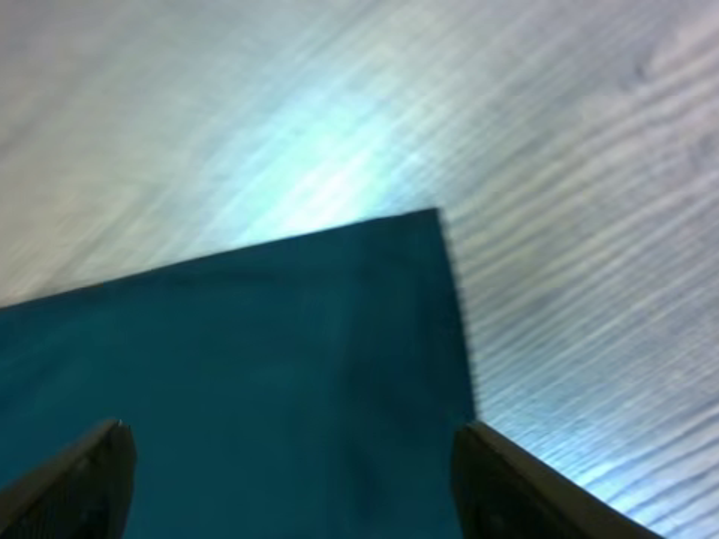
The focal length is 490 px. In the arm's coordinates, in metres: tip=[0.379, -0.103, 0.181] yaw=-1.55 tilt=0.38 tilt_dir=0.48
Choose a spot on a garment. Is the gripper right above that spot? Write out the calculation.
Garment: at (273, 352)
Spot straight below the gripper: (348, 300)
Offset right in the picture: about -0.043 m
Offset up in the picture: about -0.032 m
Picture right, in the arm's axes = (cos(yaw), sin(yaw)) = (cos(-1.55), sin(-1.55)) = (0.021, -1.000)
Picture up, in the arm's axes = (-sin(yaw), cos(yaw)) = (1.000, 0.021)
Move = offset right * picture right + offset up * picture up = -0.043 * (0.021, -1.000) + (-0.032) * (1.000, 0.021) = (-0.033, 0.042) m
Target = tip + move = (0.379, -0.103) + (-0.033, 0.042) = (0.346, -0.061) m
Distance to move = sqrt((-0.033)^2 + 0.042^2) = 0.053 m
Lined up (within 0.02 m)? 0.053 >= 0.02, so no
